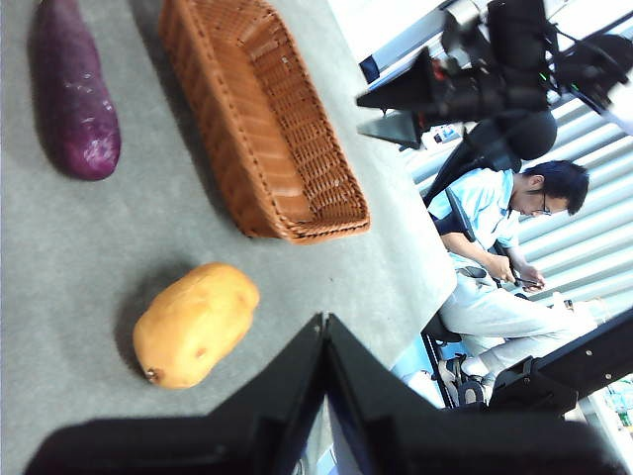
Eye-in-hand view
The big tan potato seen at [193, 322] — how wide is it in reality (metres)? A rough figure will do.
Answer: About 0.05 metres
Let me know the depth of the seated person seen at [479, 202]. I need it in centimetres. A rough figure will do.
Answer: About 180 centimetres
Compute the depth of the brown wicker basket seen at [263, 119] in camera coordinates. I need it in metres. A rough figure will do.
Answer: About 0.52 metres
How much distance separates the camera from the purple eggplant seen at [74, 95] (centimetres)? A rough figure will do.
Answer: About 28 centimetres
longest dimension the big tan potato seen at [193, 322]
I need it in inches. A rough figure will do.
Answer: About 3 inches
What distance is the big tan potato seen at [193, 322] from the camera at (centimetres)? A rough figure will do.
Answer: About 26 centimetres
